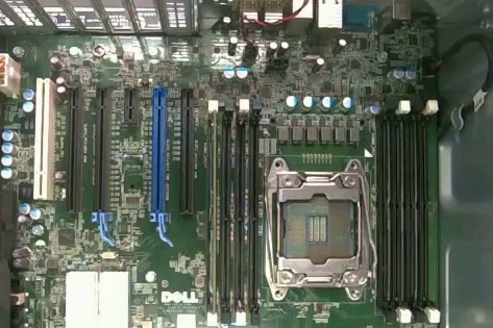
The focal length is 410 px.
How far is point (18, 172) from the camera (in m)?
0.300
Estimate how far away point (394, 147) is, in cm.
30.1
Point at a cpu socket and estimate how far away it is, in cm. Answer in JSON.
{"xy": [320, 246], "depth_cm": 29.9}
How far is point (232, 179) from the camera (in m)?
0.301
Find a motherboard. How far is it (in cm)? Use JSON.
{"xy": [220, 185], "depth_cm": 30.1}
